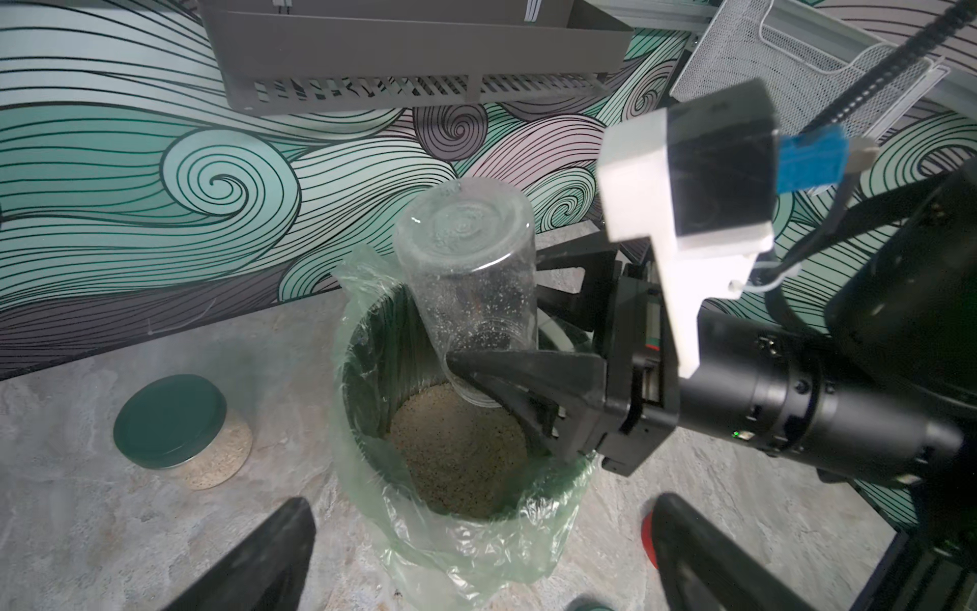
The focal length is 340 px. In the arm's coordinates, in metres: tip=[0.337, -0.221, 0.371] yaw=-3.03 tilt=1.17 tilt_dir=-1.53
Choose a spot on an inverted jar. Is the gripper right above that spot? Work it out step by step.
Inverted jar: at (464, 275)
Spot straight below the gripper: (445, 562)
Offset right in the picture: about -0.008 m (measured in the arm's xy plane; from this camera angle, the point appears right of the landing spot)
Offset up in the picture: about 0.079 m
Picture right, in the arm's axes = (cos(yaw), sin(yaw)) = (cos(-3.03), sin(-3.03)) = (-0.994, -0.111)
Picture up, in the arm's axes = (-sin(yaw), cos(yaw)) = (0.111, -0.994)
Move = offset right * picture right + offset up * picture up = -0.008 * (-0.994, -0.111) + 0.079 * (0.111, -0.994) = (0.017, -0.078) m
Target = tip + move = (0.337, -0.221) + (0.017, -0.078) = (0.354, -0.299) m
Distance to move = sqrt(0.017^2 + (-0.078)^2) = 0.080 m
Lined up (within 0.02 m)? 0.080 >= 0.02, so no
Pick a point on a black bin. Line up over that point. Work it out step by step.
Black bin: at (364, 371)
Spot straight below the gripper: (445, 562)
Offset right in the picture: about -0.070 m
Offset up in the picture: about 0.115 m
Picture right, in the arm's axes = (cos(yaw), sin(yaw)) = (cos(-3.03), sin(-3.03)) = (-0.994, -0.111)
Picture up, in the arm's axes = (-sin(yaw), cos(yaw)) = (0.111, -0.994)
Move = offset right * picture right + offset up * picture up = -0.070 * (-0.994, -0.111) + 0.115 * (0.111, -0.994) = (0.082, -0.107) m
Target = tip + move = (0.337, -0.221) + (0.082, -0.107) = (0.419, -0.328) m
Distance to move = sqrt(0.082^2 + (-0.107)^2) = 0.135 m
Already lined up (within 0.02 m)? 0.135 >= 0.02, so no
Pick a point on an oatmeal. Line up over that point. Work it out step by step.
Oatmeal: at (458, 449)
Spot straight below the gripper: (445, 562)
Offset right in the picture: about 0.022 m
Offset up in the picture: about 0.124 m
Picture right, in the arm's axes = (cos(yaw), sin(yaw)) = (cos(-3.03), sin(-3.03)) = (-0.994, -0.111)
Picture up, in the arm's axes = (-sin(yaw), cos(yaw)) = (0.111, -0.994)
Move = offset right * picture right + offset up * picture up = 0.022 * (-0.994, -0.111) + 0.124 * (0.111, -0.994) = (-0.008, -0.126) m
Target = tip + move = (0.337, -0.221) + (-0.008, -0.126) = (0.329, -0.347) m
Distance to move = sqrt((-0.008)^2 + (-0.126)^2) = 0.126 m
Already lined up (within 0.02 m)? 0.126 >= 0.02, so no
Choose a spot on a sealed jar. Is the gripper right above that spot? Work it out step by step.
Sealed jar: at (179, 428)
Spot straight below the gripper: (445, 562)
Offset right in the picture: about -0.249 m
Offset up in the picture: about 0.105 m
Picture right, in the arm's axes = (cos(yaw), sin(yaw)) = (cos(-3.03), sin(-3.03)) = (-0.994, -0.111)
Picture up, in the arm's axes = (-sin(yaw), cos(yaw)) = (0.111, -0.994)
Move = offset right * picture right + offset up * picture up = -0.249 * (-0.994, -0.111) + 0.105 * (0.111, -0.994) = (0.259, -0.077) m
Target = tip + move = (0.337, -0.221) + (0.259, -0.077) = (0.596, -0.298) m
Distance to move = sqrt(0.259^2 + (-0.077)^2) = 0.270 m
Lined up (within 0.02 m)? 0.270 >= 0.02, so no
